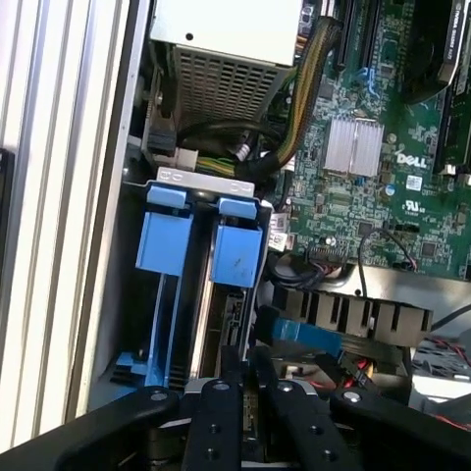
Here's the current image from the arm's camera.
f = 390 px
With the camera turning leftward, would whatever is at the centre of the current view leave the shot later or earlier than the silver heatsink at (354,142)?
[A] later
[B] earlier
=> [A] later
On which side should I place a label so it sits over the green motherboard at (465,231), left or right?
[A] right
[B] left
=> [A] right
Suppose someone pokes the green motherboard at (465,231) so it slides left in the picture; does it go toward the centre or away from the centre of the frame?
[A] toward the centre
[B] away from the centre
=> [A] toward the centre
